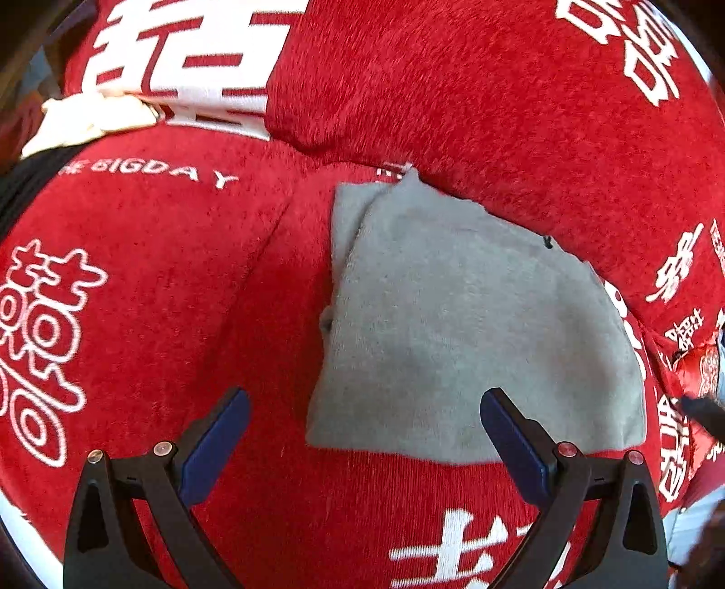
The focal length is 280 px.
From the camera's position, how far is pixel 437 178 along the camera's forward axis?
300 millimetres

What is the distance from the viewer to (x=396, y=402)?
0.159m

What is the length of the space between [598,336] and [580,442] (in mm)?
136

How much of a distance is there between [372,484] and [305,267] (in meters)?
0.163

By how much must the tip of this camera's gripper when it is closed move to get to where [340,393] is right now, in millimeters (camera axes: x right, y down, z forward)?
(-13, 13, 21)

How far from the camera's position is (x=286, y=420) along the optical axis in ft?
0.499

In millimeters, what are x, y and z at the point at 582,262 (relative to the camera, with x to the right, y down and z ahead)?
(340, -71, 333)

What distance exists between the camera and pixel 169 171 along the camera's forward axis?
206 mm

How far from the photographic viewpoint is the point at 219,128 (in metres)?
0.273

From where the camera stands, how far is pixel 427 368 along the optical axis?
0.173 m

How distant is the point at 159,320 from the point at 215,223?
3.91 inches

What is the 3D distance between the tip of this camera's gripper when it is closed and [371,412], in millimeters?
33

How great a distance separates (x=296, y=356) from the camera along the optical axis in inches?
6.99

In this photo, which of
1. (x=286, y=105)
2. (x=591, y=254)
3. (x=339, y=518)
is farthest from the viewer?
(x=591, y=254)

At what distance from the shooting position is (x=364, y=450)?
0.141 m

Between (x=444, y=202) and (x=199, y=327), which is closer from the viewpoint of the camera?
(x=199, y=327)

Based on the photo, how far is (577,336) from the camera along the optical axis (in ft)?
0.754

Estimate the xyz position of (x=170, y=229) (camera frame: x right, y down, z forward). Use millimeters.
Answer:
(-161, -65, 185)

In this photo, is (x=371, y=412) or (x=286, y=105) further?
(x=286, y=105)

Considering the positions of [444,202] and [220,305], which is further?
[444,202]

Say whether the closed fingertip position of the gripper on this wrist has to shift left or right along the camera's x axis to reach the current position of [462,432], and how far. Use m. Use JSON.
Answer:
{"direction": "right", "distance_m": 0.064}

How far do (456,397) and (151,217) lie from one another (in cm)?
27.8

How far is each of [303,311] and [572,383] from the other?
244mm

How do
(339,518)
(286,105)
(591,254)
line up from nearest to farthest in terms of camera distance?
1. (339,518)
2. (286,105)
3. (591,254)

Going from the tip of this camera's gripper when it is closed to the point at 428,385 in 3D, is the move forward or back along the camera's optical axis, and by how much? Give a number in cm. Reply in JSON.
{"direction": "forward", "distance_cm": 3.8}

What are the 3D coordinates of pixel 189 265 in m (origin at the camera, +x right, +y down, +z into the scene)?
(-0.135, -0.033, 0.184)

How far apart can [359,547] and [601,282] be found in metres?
0.461
